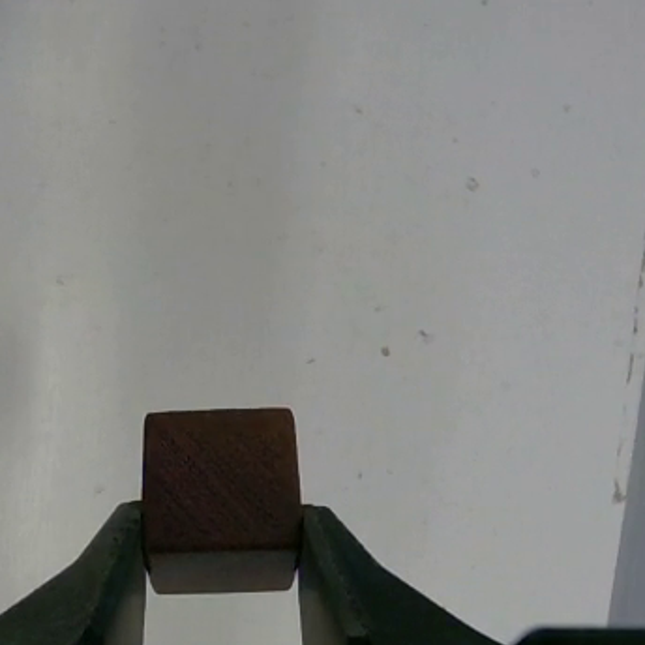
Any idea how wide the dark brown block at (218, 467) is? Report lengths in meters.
roughly 0.030m

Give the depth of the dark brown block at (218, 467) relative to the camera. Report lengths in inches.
It's about 5.5in away.

